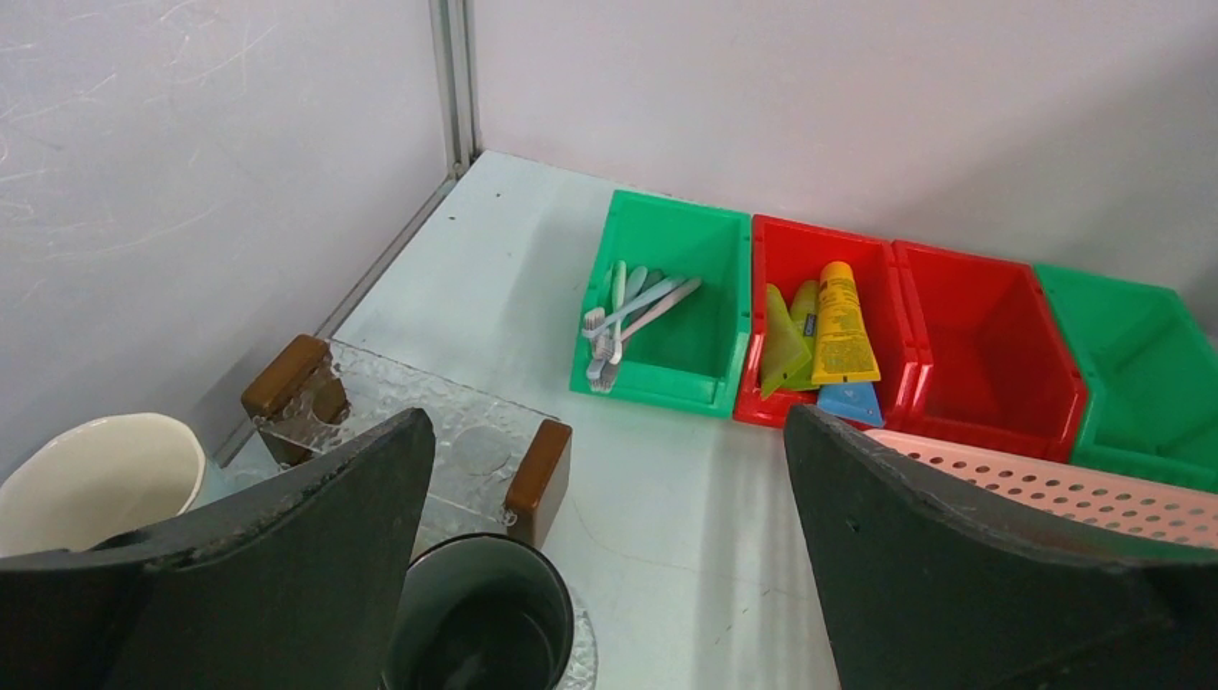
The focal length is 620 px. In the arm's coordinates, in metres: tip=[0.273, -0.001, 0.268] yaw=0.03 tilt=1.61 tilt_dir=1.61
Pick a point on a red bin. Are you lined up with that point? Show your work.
Red bin: at (751, 401)
Spot straight below the gripper: (576, 647)
Offset right in the picture ≈ 0.122 m
Offset up in the picture ≈ 0.184 m
Picture right, in the arm's axes = (cos(yaw), sin(yaw)) = (cos(0.03), sin(0.03)) = (1.000, 0.030)
Picture up, in the arm's axes = (-sin(yaw), cos(yaw)) = (-0.030, 1.000)
Move = offset right * picture right + offset up * picture up = 0.122 * (1.000, 0.030) + 0.184 * (-0.030, 1.000) = (0.116, 0.188) m
Target = tip + move = (0.273, -0.001) + (0.116, 0.188) = (0.389, 0.187) m
Length of the move = sqrt(0.116^2 + 0.188^2) = 0.221 m
Lined up (within 0.02 m)? 0.221 >= 0.02, so no
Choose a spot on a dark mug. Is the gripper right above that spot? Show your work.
Dark mug: at (481, 633)
Spot straight below the gripper: (576, 647)
Offset right in the picture ≈ -0.052 m
Offset up in the picture ≈ 0.031 m
Picture right, in the arm's axes = (cos(yaw), sin(yaw)) = (cos(0.03), sin(0.03)) = (1.000, 0.030)
Picture up, in the arm's axes = (-sin(yaw), cos(yaw)) = (-0.030, 1.000)
Move = offset right * picture right + offset up * picture up = -0.052 * (1.000, 0.030) + 0.031 * (-0.030, 1.000) = (-0.053, 0.029) m
Target = tip + move = (0.273, -0.001) + (-0.053, 0.029) = (0.220, 0.028) m
Length of the move = sqrt((-0.053)^2 + 0.029^2) = 0.060 m
Lined up (within 0.02 m)? 0.060 >= 0.02, so no
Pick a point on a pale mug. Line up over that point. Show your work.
Pale mug: at (94, 482)
Spot straight below the gripper: (576, 647)
Offset right in the picture ≈ -0.246 m
Offset up in the picture ≈ 0.070 m
Picture right, in the arm's axes = (cos(yaw), sin(yaw)) = (cos(0.03), sin(0.03)) = (1.000, 0.030)
Picture up, in the arm's axes = (-sin(yaw), cos(yaw)) = (-0.030, 1.000)
Move = offset right * picture right + offset up * picture up = -0.246 * (1.000, 0.030) + 0.070 * (-0.030, 1.000) = (-0.248, 0.063) m
Target = tip + move = (0.273, -0.001) + (-0.248, 0.063) = (0.025, 0.062) m
Length of the move = sqrt((-0.248)^2 + 0.063^2) = 0.256 m
Lined up before moving (within 0.02 m)? 0.256 >= 0.02, so no
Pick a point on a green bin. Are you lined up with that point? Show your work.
Green bin: at (661, 388)
Spot straight below the gripper: (576, 647)
Offset right in the picture ≈ 0.056 m
Offset up in the picture ≈ 0.194 m
Picture right, in the arm's axes = (cos(yaw), sin(yaw)) = (cos(0.03), sin(0.03)) = (1.000, 0.030)
Picture up, in the arm's axes = (-sin(yaw), cos(yaw)) = (-0.030, 1.000)
Move = offset right * picture right + offset up * picture up = 0.056 * (1.000, 0.030) + 0.194 * (-0.030, 1.000) = (0.050, 0.196) m
Target = tip + move = (0.273, -0.001) + (0.050, 0.196) = (0.323, 0.195) m
Length of the move = sqrt(0.050^2 + 0.196^2) = 0.202 m
Lined up (within 0.02 m)? 0.202 >= 0.02, so no
